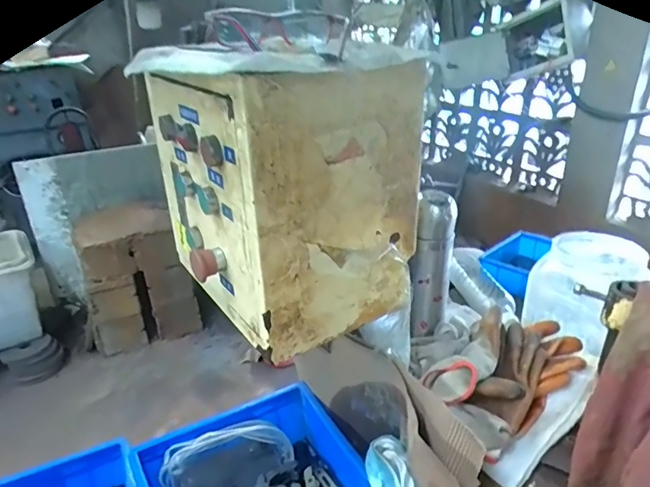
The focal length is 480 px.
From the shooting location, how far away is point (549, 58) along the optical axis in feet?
8.213

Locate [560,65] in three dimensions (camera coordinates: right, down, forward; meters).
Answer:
(1.219, -0.920, 2.480)

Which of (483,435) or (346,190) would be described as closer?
(346,190)

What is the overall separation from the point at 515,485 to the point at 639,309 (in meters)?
0.232

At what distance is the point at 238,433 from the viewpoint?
2.610 ft

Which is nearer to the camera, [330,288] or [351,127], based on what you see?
[351,127]

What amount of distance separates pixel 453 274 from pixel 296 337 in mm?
491

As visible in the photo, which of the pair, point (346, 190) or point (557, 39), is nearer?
point (346, 190)

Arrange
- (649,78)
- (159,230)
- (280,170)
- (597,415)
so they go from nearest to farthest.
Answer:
1. (280,170)
2. (597,415)
3. (159,230)
4. (649,78)

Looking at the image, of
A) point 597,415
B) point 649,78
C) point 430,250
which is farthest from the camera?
point 649,78

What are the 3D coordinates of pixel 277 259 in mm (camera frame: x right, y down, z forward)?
(-45, 15, 458)

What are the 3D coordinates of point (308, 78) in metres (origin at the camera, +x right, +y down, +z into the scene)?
(-0.014, -0.142, 0.413)

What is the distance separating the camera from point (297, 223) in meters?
0.454

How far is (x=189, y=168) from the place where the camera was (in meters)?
0.568

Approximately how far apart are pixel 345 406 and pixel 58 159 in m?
1.868

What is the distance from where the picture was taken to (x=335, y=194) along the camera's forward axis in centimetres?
47.3

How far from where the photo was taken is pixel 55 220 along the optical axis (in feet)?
8.209

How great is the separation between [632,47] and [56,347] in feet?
9.480

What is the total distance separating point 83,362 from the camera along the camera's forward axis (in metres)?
2.072

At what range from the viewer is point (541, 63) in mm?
2566

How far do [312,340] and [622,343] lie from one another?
308 millimetres

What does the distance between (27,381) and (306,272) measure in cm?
195.4

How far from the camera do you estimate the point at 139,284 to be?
2.157m
